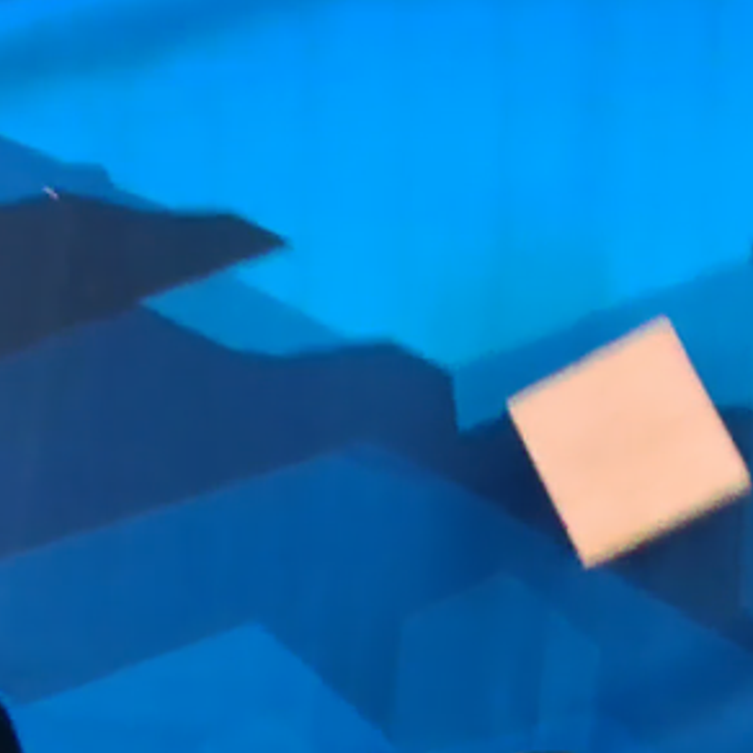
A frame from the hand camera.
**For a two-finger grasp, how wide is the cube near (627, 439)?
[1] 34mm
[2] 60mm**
2

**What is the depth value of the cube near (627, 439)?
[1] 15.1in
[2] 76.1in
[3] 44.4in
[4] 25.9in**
1

